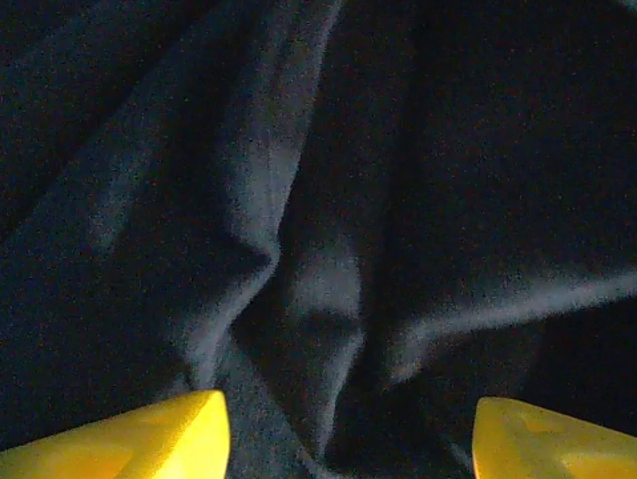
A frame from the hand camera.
Input: Guess how far the surface at (426, 253) is from the lens. Tell me briefly.
Output: Looks like 11.1 cm.
Input: Guess how far the surface at (221, 209) is from the lens. Answer in a sentence.
Output: I'd estimate 10.3 cm.
Input: Report the depth value at the surface at (87, 466). Tell me briefly.
Output: 7.3 cm.
Input: the depth at the surface at (123, 290)? Answer in a sentence.
Output: It's about 10.1 cm away.
Input: Determine whether the surface at (322, 162) is located at a distance greater than 25 cm from the camera.
Output: no
Input: What is the depth separation between the surface at (0, 462) and the surface at (451, 220), the farther of the two? Tell me briefly.
Output: 4.3 cm farther.
Input: How far does the surface at (87, 466) sit from the surface at (451, 220)? Answer in a sentence.
Output: They're about 8.0 cm apart.
